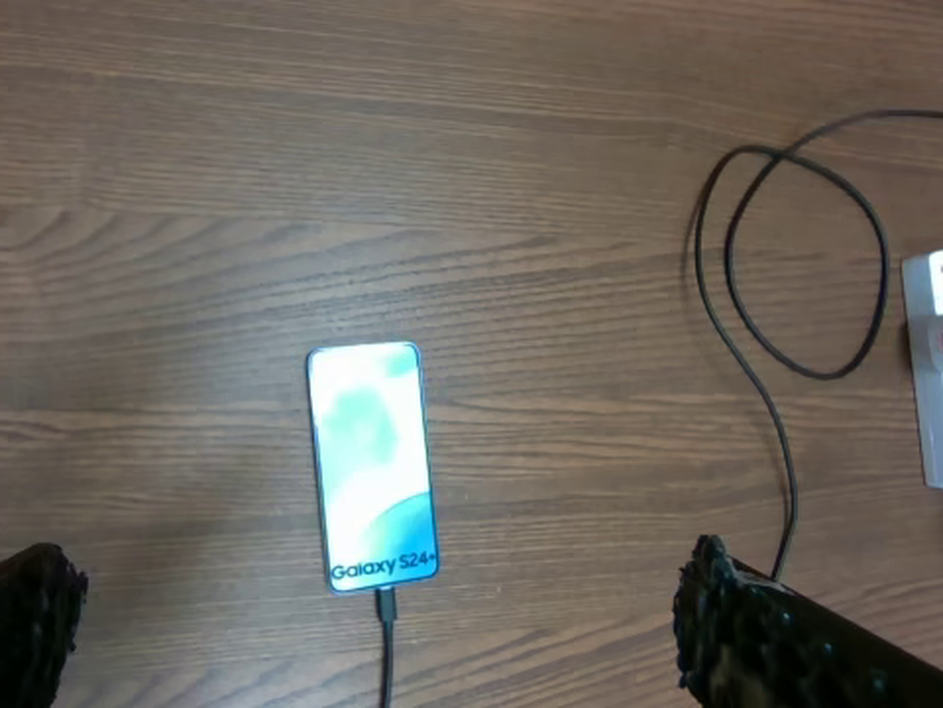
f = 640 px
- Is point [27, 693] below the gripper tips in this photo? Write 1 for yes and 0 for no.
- 1
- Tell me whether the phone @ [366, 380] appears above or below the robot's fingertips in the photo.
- above
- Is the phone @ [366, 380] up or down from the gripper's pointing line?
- down
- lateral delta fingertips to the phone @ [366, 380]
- 14mm left
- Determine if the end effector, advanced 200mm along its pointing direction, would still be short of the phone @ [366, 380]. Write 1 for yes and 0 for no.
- 1
